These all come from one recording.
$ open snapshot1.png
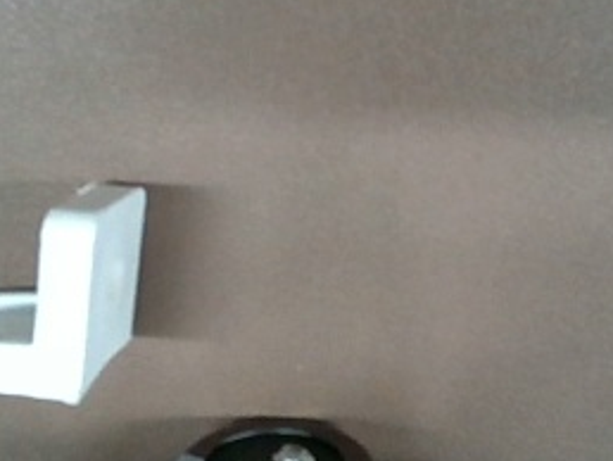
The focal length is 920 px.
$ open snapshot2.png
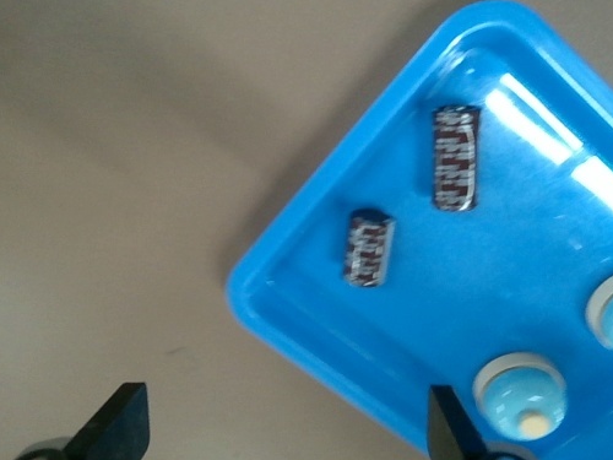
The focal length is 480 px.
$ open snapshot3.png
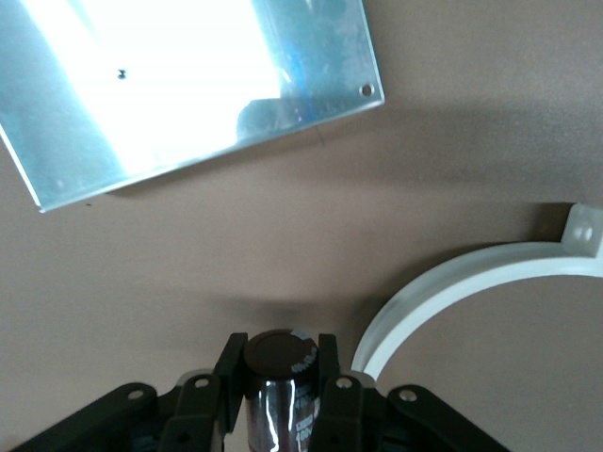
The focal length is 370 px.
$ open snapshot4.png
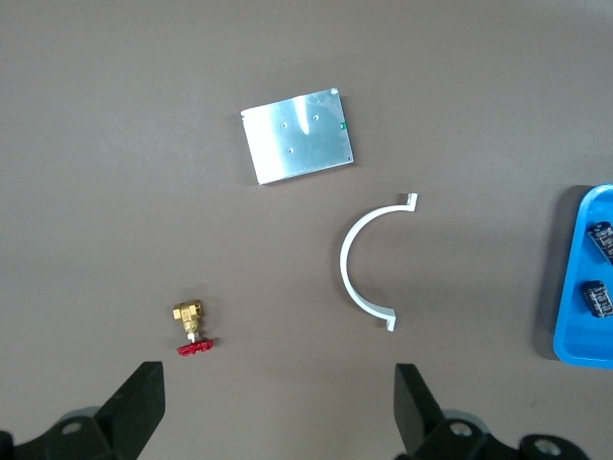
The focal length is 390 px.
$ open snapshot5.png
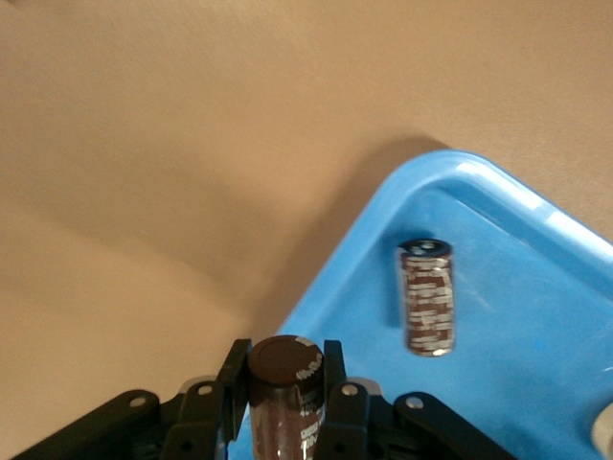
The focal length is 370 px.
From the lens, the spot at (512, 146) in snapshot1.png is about 0.135 m away.
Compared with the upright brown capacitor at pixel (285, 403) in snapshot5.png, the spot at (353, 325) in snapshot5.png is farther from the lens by 0.108 m.
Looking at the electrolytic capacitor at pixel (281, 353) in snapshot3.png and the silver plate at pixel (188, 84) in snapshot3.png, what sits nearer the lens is the silver plate.
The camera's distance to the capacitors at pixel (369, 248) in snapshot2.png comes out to 0.305 m.
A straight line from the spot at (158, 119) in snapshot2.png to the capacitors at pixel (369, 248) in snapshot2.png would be 0.163 m long.
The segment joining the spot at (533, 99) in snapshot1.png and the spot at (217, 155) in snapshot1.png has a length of 0.047 m.
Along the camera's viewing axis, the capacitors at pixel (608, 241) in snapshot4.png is 0.546 m out.
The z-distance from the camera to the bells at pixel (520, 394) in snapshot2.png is 0.335 m.
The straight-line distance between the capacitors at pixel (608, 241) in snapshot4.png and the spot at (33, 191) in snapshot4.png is 0.823 m.
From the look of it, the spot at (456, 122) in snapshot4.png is 0.556 m from the camera.
